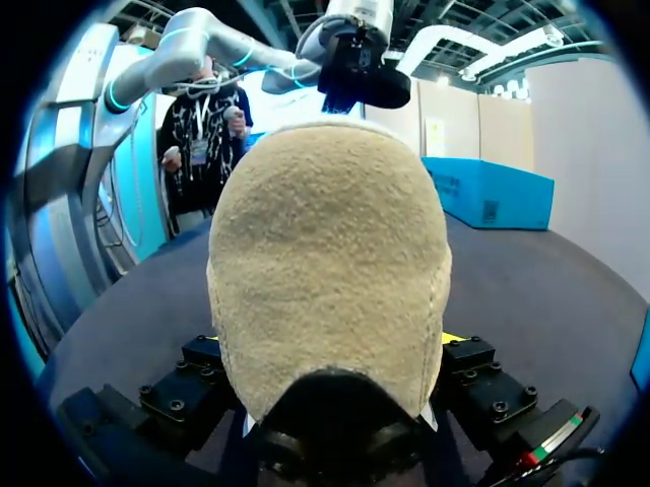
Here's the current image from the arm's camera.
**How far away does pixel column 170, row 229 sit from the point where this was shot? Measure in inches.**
The distance between the lens and pixel column 170, row 229 is 79.7 in.

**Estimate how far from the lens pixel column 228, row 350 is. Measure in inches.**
Pixel column 228, row 350 sits 2.1 in from the camera.

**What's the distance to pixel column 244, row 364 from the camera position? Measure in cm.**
The estimated depth of pixel column 244, row 364 from the camera is 5.2 cm.

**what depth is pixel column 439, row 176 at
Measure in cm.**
The estimated depth of pixel column 439, row 176 from the camera is 50.8 cm.

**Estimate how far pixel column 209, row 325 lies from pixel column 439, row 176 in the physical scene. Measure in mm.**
distance from pixel column 439, row 176 to pixel column 209, row 325 is roughly 584 mm

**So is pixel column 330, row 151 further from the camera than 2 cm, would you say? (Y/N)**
Y

